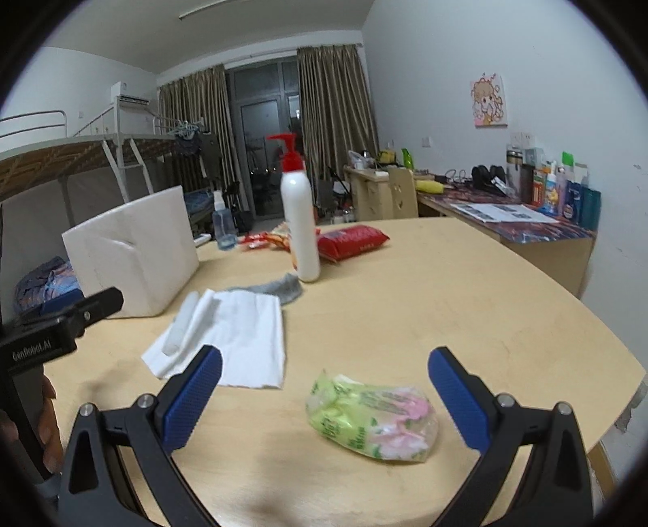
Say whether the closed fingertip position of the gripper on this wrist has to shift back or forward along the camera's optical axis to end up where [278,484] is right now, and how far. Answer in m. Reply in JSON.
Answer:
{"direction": "back", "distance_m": 0.018}

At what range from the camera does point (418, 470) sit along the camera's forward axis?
0.110 meters

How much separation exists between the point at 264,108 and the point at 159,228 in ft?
12.500

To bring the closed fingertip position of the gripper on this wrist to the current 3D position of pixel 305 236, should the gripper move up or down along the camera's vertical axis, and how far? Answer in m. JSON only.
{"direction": "up", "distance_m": 0.087}

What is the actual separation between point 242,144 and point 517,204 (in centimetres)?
370.9

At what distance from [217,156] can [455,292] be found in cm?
370.1

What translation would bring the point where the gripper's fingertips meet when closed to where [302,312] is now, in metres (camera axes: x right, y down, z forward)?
(-0.026, 0.005, 0.151)

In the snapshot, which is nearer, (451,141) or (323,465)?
(323,465)

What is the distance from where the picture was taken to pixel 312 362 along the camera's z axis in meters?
0.211

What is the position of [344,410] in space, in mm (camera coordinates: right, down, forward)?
(11, 76, 126)

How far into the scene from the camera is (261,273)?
1.272ft

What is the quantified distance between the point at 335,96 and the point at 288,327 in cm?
374.6

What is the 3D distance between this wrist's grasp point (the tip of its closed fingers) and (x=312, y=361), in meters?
0.091

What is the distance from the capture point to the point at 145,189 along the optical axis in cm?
275.3

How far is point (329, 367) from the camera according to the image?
204mm

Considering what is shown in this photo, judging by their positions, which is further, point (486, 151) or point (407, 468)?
point (486, 151)

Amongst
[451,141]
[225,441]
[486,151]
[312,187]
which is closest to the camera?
[225,441]

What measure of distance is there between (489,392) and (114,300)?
0.715ft

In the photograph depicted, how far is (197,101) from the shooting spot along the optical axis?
9.028 ft

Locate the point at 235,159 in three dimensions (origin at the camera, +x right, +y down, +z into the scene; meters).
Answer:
(-1.322, -1.738, 3.256)

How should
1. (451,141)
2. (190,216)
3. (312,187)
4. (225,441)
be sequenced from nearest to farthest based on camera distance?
(225,441) → (451,141) → (190,216) → (312,187)

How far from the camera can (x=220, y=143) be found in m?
3.105

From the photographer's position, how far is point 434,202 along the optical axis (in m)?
0.756

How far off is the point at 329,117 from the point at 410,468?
3.809 meters

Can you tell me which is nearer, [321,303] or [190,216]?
[321,303]

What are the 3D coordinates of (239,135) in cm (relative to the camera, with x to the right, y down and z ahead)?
(-129.9, -215.4, 320.8)

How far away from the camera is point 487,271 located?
0.316 metres
